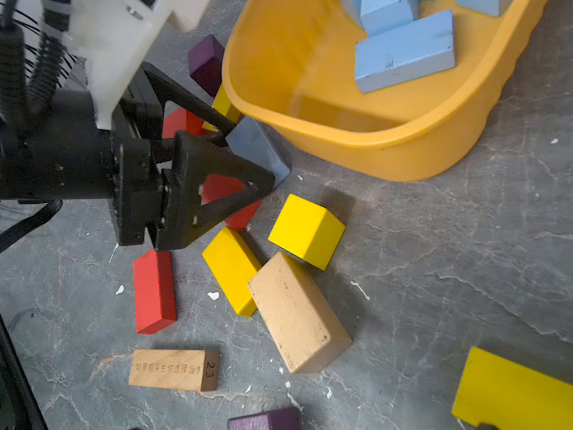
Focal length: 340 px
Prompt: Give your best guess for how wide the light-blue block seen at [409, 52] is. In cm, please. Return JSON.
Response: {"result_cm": 3.3}

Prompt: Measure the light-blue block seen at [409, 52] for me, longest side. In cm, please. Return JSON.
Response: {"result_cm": 6.0}

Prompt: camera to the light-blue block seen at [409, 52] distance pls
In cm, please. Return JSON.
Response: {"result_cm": 20.5}

